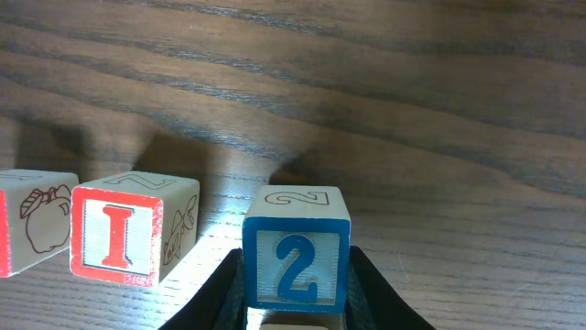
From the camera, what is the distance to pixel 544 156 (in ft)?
0.350

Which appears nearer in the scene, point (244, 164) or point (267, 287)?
point (267, 287)

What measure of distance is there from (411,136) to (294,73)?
49 mm

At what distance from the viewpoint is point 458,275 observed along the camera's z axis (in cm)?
11.5

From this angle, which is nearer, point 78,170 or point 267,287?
point 267,287

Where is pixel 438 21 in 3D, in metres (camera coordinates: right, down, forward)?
(0.052, -0.050, 0.104)

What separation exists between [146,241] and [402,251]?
9.1 cm

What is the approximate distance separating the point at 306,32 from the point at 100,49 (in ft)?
0.262

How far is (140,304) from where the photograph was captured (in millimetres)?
127

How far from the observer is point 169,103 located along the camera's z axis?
4.51 inches

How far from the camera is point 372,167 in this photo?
0.367ft

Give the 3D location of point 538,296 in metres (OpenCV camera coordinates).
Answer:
(0.096, 0.051, 0.113)

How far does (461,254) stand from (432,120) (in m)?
0.053

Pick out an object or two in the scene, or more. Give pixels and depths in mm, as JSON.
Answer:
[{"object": "block", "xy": [33, 220], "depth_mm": 101}, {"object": "table", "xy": [439, 109], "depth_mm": 107}]

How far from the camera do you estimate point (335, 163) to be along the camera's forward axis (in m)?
0.113

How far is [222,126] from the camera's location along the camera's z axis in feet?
0.375

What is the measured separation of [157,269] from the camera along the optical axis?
0.091m

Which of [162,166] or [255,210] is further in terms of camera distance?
[162,166]
